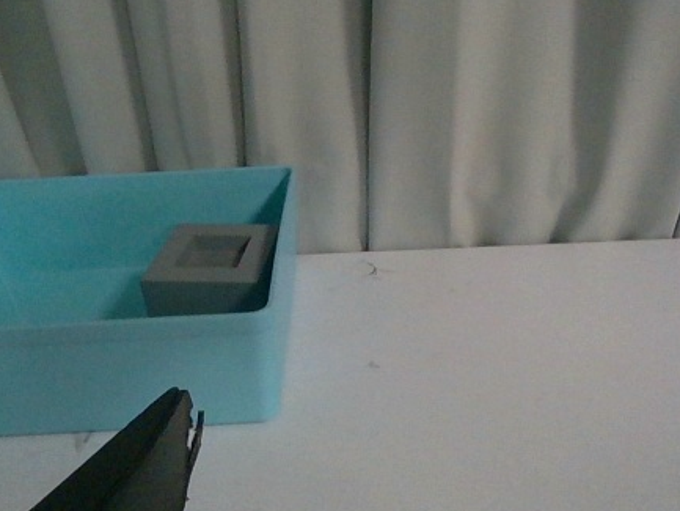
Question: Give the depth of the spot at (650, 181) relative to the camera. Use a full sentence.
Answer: The estimated depth of the spot at (650, 181) from the camera is 0.603 metres.

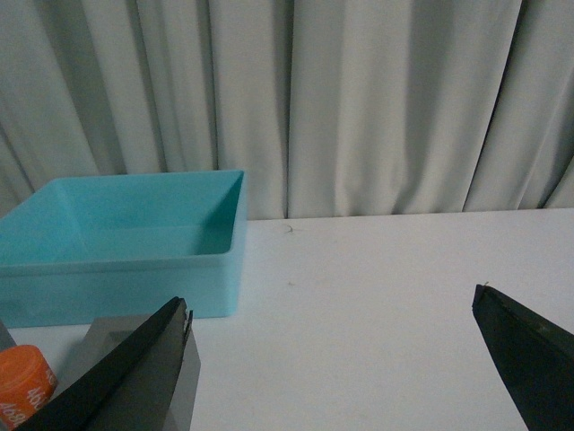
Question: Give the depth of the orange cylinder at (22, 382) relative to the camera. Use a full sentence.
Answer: The estimated depth of the orange cylinder at (22, 382) from the camera is 0.284 metres.

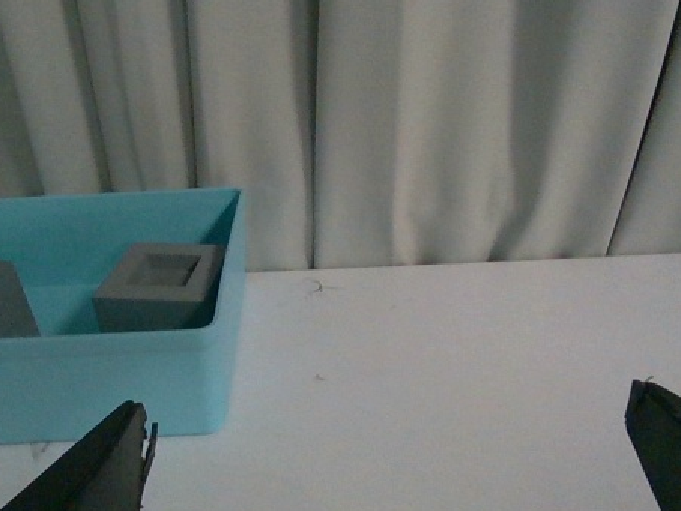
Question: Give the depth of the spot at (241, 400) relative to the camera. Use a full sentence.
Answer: The estimated depth of the spot at (241, 400) from the camera is 0.466 metres.

